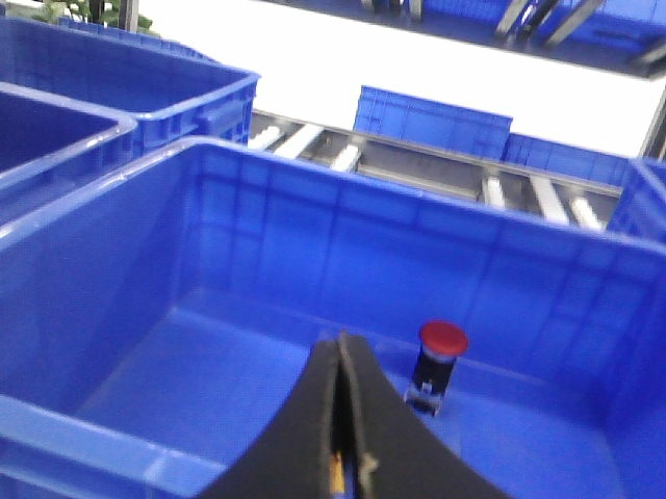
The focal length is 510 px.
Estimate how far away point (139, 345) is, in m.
0.435
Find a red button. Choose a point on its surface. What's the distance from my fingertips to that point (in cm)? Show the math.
Where the fingertips would meet: at (342, 378), depth ≈ 11.7 cm
Red button: at (442, 338), depth ≈ 40.2 cm
Ahead = object depth − fingertip depth = 40.2 − 11.7 = 28.5 cm
Right of the fingertips ≈ 8.6 cm
Down from the fingertips ≈ 4.7 cm
Straight-line distance = √(ahead² + right² + down²) = √(28.5² + 8.6² + 4.7²) = 30.1 cm
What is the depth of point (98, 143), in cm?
41.2
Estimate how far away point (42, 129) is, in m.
0.483
